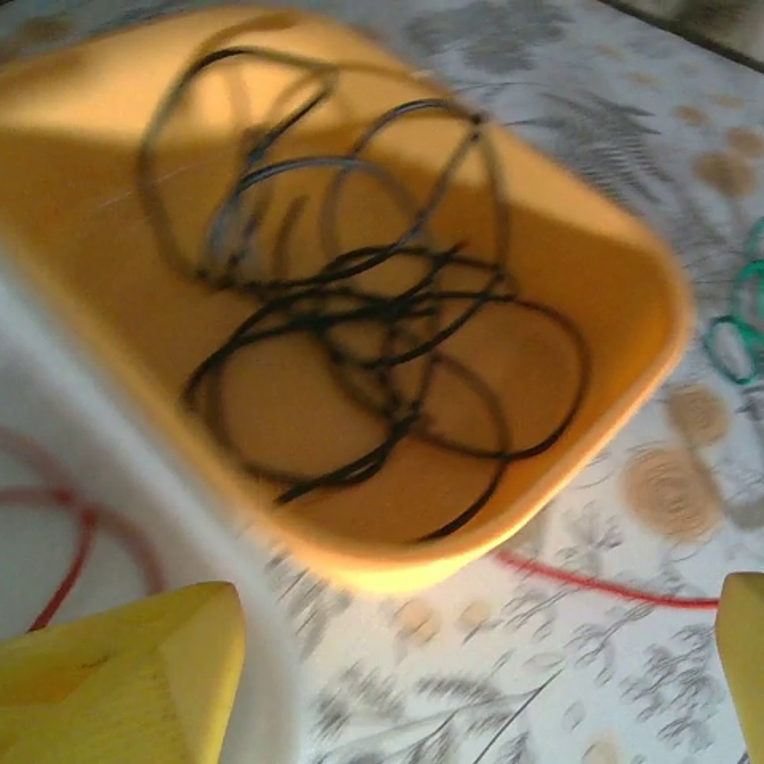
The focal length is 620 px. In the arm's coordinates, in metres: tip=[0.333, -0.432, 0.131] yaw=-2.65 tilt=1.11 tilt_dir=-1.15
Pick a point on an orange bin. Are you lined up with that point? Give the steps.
Orange bin: at (66, 223)
Where the gripper would land, going straight down: (429, 725)
Gap right in the picture ≈ -0.156 m
Gap up in the picture ≈ 0.174 m
Picture right, in the arm's axes = (cos(yaw), sin(yaw)) = (cos(-2.65), sin(-2.65)) = (-0.882, -0.472)
Picture up, in the arm's axes = (-sin(yaw), cos(yaw)) = (0.472, -0.882)
Move = gap right × picture right + gap up × picture up = -0.156 × (-0.882, -0.472) + 0.174 × (0.472, -0.882) = (0.220, -0.080) m
Goal = tip + move = (0.333, -0.432) + (0.220, -0.080) = (0.553, -0.512) m
Distance to move = √(0.220² + (-0.080)²) = 0.234 m
Lined up (within 0.02 m)? 0.234 ≥ 0.02, so no
